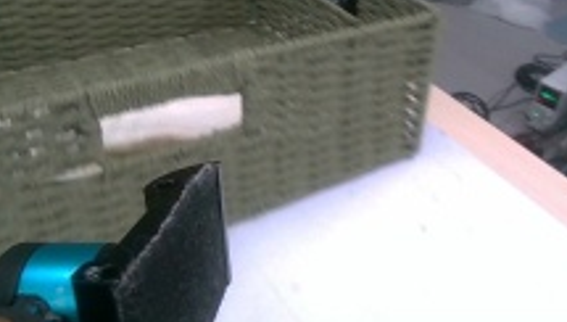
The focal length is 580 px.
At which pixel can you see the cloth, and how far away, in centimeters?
(170, 122), 45.1 centimeters

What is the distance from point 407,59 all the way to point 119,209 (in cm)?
21.1

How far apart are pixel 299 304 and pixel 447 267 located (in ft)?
0.33

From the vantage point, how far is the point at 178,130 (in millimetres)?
443

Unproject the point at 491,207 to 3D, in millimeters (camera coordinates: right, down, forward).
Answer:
(155, 34, 408)

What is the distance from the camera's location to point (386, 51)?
38.0cm

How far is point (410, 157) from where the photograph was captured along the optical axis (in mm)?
451

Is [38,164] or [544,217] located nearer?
[38,164]

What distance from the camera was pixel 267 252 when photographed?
372mm

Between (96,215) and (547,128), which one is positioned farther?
(547,128)

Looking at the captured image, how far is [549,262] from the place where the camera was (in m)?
0.36

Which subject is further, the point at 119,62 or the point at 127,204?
the point at 119,62

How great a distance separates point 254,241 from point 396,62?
155 millimetres

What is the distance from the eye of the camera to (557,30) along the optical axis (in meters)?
2.27

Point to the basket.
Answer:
[67,85]

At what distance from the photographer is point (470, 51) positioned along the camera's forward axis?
2.09 m

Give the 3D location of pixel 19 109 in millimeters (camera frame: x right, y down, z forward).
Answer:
(-121, -24, 287)

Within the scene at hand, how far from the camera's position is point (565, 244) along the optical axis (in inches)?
14.82

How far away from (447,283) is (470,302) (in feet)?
0.06
